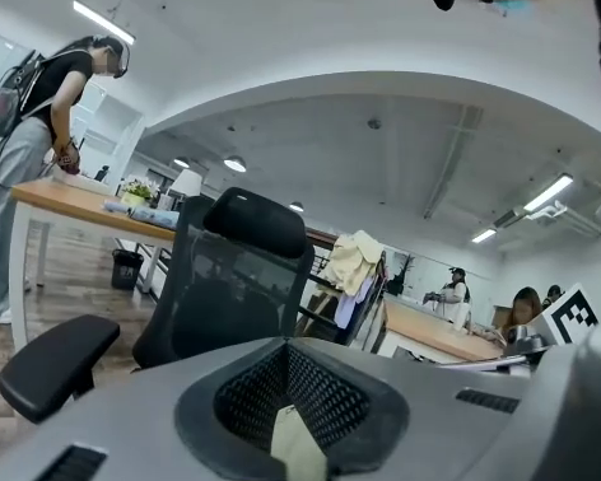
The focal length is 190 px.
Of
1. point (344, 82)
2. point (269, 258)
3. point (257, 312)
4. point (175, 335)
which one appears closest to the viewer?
point (175, 335)

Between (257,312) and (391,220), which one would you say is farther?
(391,220)

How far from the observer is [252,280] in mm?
597

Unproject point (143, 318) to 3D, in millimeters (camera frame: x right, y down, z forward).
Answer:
(-1111, 558, 1058)

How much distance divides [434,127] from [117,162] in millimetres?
5658

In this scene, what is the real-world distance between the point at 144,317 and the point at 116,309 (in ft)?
0.705

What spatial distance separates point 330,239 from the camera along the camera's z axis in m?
0.939

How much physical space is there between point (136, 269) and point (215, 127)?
4.092 metres

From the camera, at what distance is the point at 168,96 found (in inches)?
108.71

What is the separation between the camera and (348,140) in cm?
332.8

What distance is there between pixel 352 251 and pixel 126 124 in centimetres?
485.8

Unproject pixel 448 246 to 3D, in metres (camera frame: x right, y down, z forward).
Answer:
(4.342, 0.151, 4.886)

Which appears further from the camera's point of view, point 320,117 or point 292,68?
point 320,117

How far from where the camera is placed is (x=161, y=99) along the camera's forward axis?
2778 mm

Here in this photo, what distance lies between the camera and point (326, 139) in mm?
3499

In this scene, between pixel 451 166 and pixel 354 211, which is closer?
pixel 451 166

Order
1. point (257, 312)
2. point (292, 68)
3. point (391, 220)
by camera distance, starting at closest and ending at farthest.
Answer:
point (257, 312) → point (292, 68) → point (391, 220)

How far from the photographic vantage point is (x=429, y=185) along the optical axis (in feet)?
12.002

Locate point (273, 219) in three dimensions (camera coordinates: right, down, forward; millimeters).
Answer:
(-92, -71, 639)

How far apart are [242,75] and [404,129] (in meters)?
2.444

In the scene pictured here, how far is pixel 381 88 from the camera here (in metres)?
1.097

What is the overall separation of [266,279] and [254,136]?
4396 millimetres

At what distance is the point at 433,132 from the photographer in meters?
2.426
